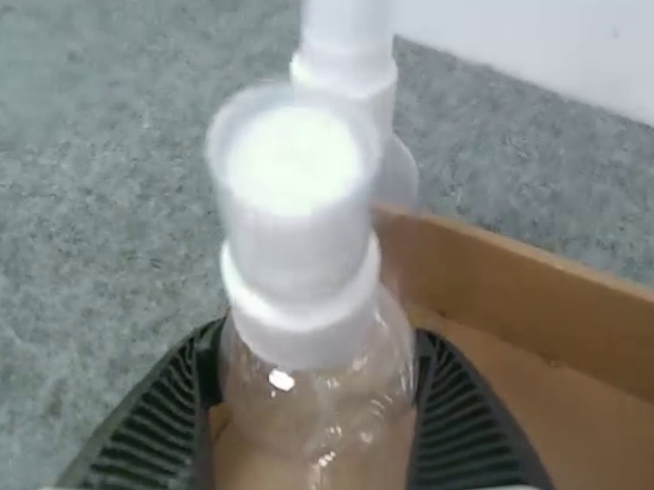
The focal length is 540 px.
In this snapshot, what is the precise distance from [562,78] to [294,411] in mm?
359

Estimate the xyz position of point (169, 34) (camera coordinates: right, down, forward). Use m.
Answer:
(-0.113, -0.152, 0.390)

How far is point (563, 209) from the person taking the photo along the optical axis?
0.328 m

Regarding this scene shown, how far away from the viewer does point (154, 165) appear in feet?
1.049

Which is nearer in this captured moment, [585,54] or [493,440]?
[493,440]

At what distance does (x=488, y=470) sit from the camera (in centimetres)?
8.3

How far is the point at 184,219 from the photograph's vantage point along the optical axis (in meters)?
0.296

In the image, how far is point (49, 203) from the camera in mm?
304

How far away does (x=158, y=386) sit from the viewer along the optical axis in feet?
0.337

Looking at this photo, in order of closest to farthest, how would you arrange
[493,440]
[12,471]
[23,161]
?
[493,440] < [12,471] < [23,161]

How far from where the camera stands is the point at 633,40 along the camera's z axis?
1.116 feet

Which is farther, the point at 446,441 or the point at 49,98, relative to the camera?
the point at 49,98

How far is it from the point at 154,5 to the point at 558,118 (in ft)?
1.013

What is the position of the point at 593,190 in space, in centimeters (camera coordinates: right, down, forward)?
(16.8, -3.4, 33.7)

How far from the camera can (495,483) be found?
0.081m

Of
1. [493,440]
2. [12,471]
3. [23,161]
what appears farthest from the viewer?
[23,161]

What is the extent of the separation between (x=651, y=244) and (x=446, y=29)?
0.210 m

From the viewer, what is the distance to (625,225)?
1.055ft

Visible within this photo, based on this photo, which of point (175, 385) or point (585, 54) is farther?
point (585, 54)

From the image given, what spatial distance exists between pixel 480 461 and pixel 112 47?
38.6 cm

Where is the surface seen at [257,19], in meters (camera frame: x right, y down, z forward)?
(-0.051, -0.168, 0.401)

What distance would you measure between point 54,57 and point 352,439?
368 mm

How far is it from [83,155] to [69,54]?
102mm
